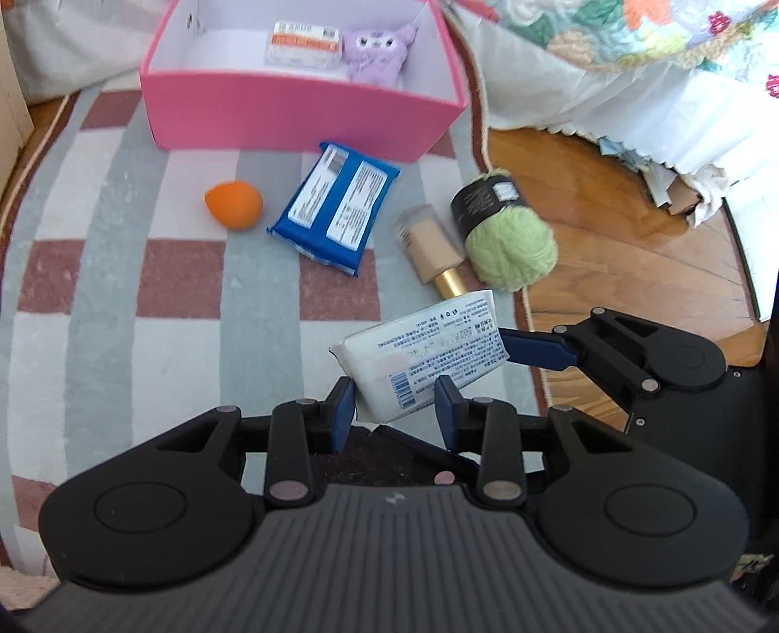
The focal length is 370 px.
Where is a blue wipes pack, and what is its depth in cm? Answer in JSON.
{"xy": [336, 207], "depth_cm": 32.0}
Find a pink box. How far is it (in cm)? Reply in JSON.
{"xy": [302, 114], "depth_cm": 28.4}
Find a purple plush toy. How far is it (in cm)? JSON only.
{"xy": [375, 49], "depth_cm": 35.7}
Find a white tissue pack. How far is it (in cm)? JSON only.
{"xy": [429, 352], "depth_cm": 14.4}
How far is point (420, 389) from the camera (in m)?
0.142
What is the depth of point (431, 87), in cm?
34.0
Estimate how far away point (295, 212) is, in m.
0.301
